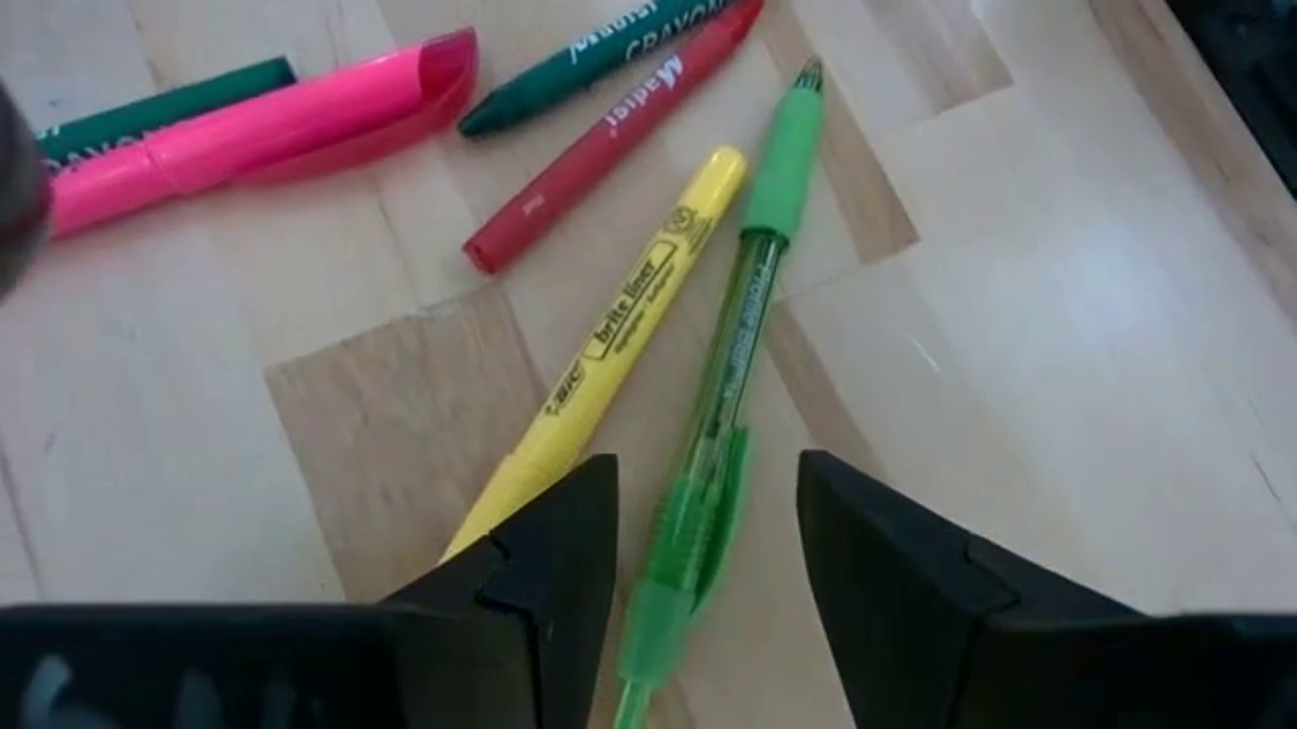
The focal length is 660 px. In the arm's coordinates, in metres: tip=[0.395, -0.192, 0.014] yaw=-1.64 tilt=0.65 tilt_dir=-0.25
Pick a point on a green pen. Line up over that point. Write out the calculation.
Green pen: pixel (712, 438)
Going straight down, the gripper lands at: (702, 491)
Error right in the picture ≈ 0.002 m
Error up in the picture ≈ 0.010 m
Picture right, in the arm's axes = (cos(yaw), sin(yaw)) = (cos(-1.64), sin(-1.64)) = (-0.069, -0.998)
Picture up, in the arm's axes = (-sin(yaw), cos(yaw)) = (0.998, -0.069)
Move = error right * picture right + error up * picture up = 0.002 * (-0.069, -0.998) + 0.010 * (0.998, -0.069) = (0.010, -0.003) m
Goal = tip + move = (0.395, -0.192) + (0.010, -0.003) = (0.405, -0.195) m
Length of the move = sqrt(0.010^2 + (-0.003)^2) = 0.010 m
Lined up before moving (within 0.02 m)? 0.010 < 0.02, so yes
